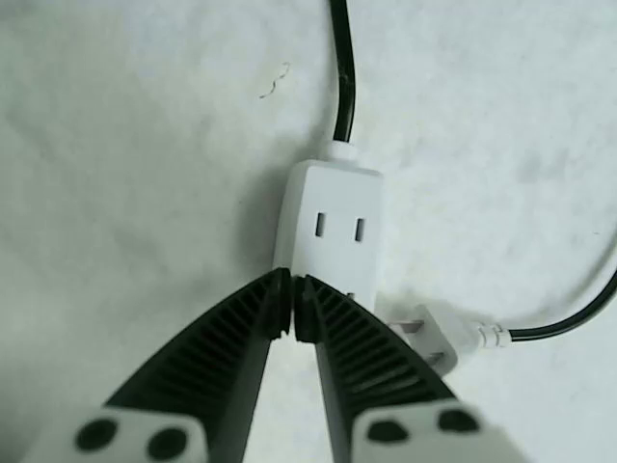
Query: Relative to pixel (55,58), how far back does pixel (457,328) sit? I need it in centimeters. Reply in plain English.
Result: Estimated 4.2cm.
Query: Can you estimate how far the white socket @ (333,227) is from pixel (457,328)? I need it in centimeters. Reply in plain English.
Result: I'd say 7.0cm.
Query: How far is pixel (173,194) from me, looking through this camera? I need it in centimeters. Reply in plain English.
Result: Somewhere near 15.4cm.
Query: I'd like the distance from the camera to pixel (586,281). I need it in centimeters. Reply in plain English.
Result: The camera is 21.3cm from pixel (586,281).
